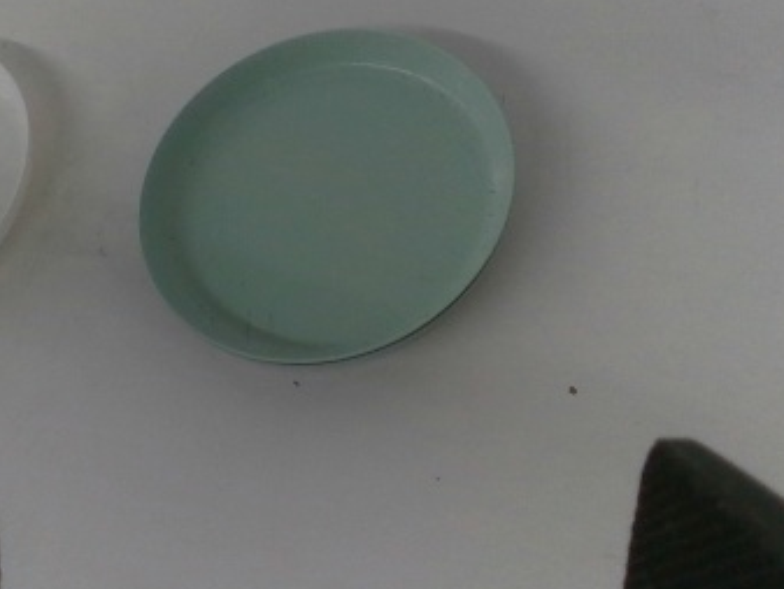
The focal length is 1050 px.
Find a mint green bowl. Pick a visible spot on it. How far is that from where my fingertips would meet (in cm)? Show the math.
Where the fingertips would meet: pixel (315, 520), depth ≈ 11.9 cm
Mint green bowl: pixel (331, 182), depth ≈ 52.8 cm
Forward = object depth - fingertip depth = 52.8 - 11.9 = 40.9 cm
Right of the fingertips ≈ 3.1 cm
Down from the fingertips ≈ -6.0 cm
Distance = √(forward² + right² + down²) = √(40.9² + 3.1² + (-6.0)²) = 41.5 cm
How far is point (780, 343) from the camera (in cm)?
44.1
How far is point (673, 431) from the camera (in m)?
0.44
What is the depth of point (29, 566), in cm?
48.8
